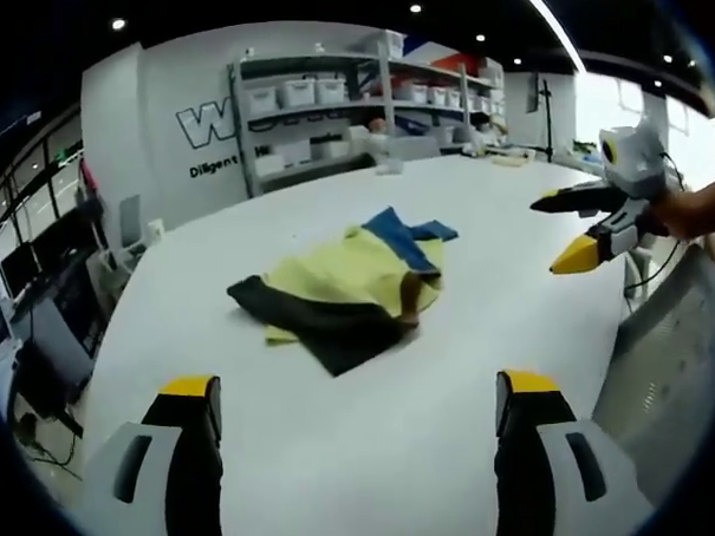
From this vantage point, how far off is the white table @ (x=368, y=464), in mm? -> About 150 mm.
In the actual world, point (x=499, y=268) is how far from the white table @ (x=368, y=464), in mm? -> About 326 mm.
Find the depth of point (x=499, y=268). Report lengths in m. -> About 0.346 m.
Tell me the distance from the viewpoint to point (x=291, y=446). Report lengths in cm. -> About 16.6 cm.
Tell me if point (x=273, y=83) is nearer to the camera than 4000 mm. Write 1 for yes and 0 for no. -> 1
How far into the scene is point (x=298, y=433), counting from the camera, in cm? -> About 17.8 cm.
